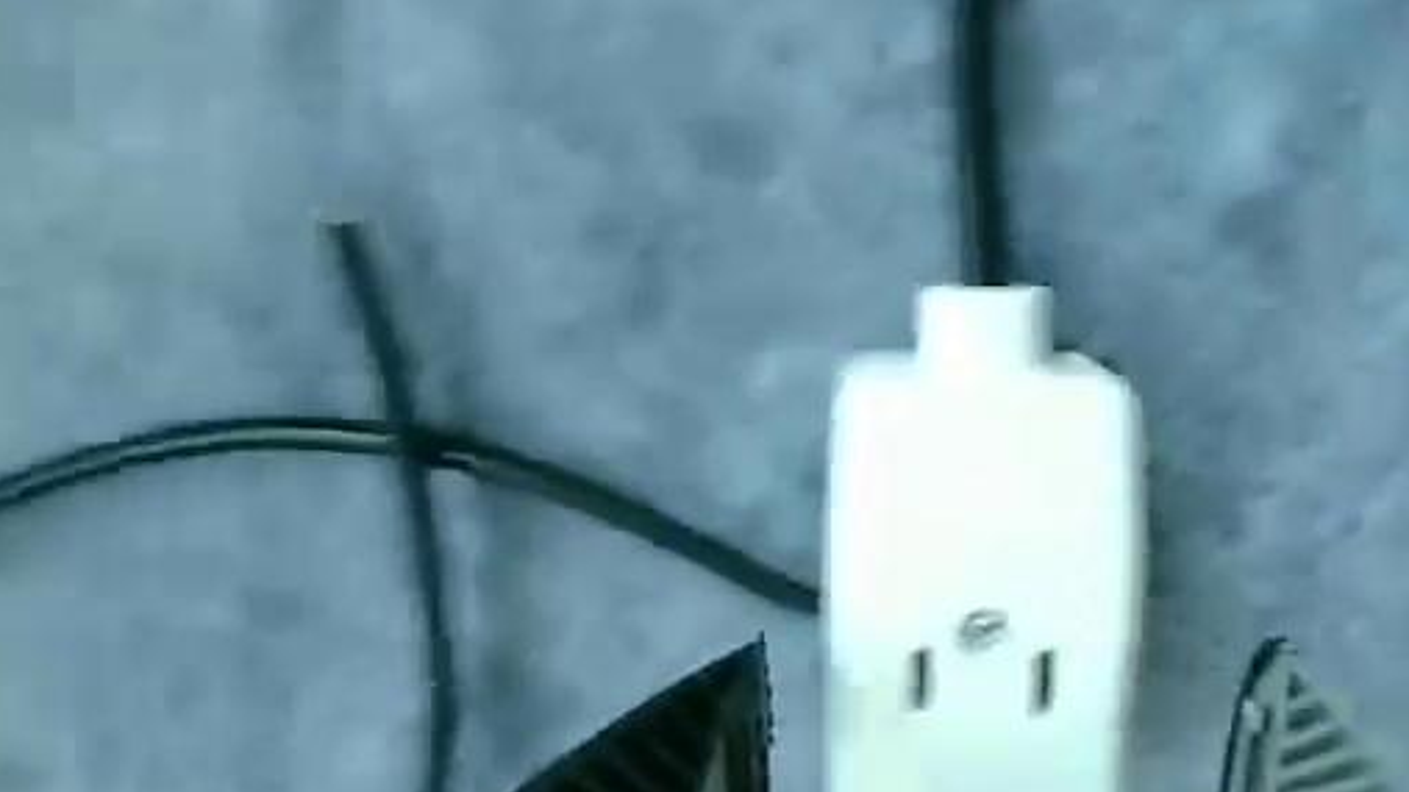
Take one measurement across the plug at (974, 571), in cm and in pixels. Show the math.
Real size ≈ 3.0 cm
Endpoints: (824, 571), (1143, 571)
Size in the image = 1143 − 824 = 319 px
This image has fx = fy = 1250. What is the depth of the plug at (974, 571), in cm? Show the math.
Distance from the camera = focal length × real size / size in the image = 1250 × 3.0 / 319 = 11.8 cm
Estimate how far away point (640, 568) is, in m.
0.138
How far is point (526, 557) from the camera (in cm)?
13.8
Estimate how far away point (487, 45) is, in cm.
11.5
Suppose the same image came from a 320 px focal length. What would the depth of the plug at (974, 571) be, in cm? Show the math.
Distance from the camera = focal length × real size / size in the image = 320 × 3.0 / 319 = 3.0 cm
